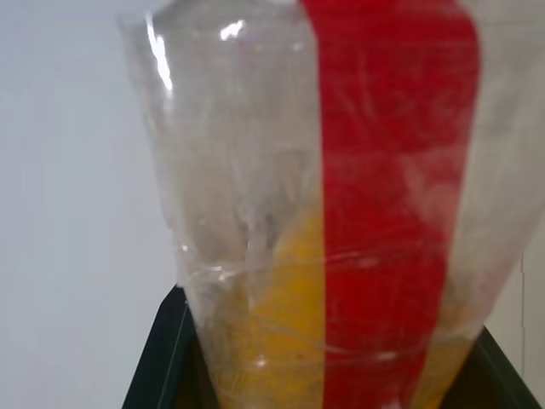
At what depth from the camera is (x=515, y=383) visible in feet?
0.205

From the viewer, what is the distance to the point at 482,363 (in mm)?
65

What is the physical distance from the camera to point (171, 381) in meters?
0.057

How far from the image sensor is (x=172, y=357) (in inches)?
2.37

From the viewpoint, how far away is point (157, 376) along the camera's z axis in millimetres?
58
